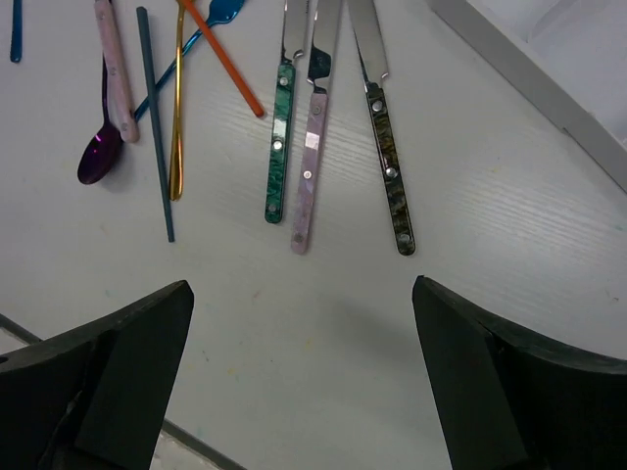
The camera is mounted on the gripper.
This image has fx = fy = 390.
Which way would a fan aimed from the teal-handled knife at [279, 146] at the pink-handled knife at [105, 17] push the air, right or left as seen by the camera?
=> left
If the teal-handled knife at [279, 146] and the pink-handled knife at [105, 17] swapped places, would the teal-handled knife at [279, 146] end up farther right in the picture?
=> no
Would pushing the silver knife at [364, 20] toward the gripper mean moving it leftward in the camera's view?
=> yes
